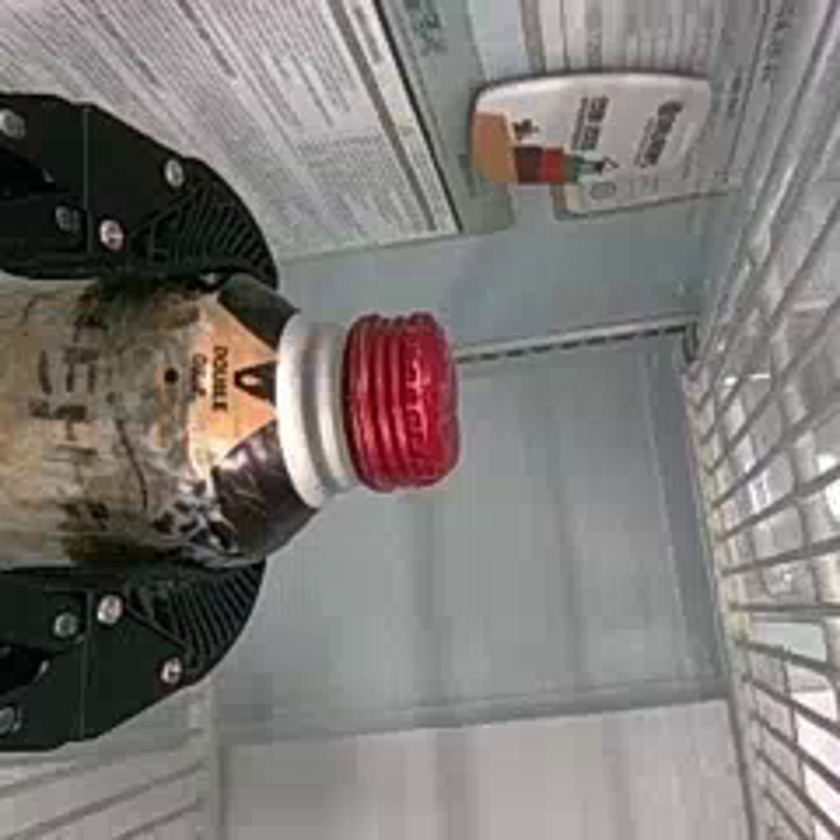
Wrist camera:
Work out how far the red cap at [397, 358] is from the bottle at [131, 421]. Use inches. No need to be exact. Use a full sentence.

The segment joining the red cap at [397, 358] and the bottle at [131, 421] has a length of 2 inches.

